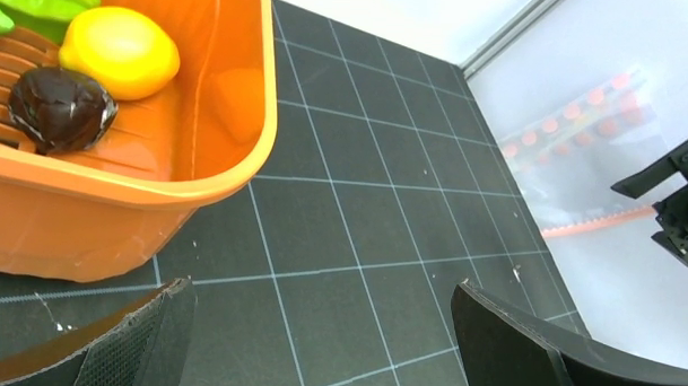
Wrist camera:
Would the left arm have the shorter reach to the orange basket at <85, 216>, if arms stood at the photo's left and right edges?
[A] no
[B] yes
[B] yes
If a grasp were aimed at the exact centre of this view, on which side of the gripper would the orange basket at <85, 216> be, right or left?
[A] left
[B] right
[A] left
